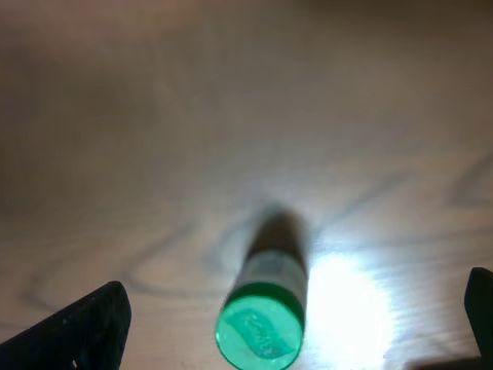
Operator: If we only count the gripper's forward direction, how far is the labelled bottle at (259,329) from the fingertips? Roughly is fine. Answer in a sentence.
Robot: Along the tool axis, the labelled bottle at (259,329) sits beyond the tool tip by 10 cm.
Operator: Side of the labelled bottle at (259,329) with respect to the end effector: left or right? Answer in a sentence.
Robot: In this image, the labelled bottle at (259,329) sits on the gripper's left.
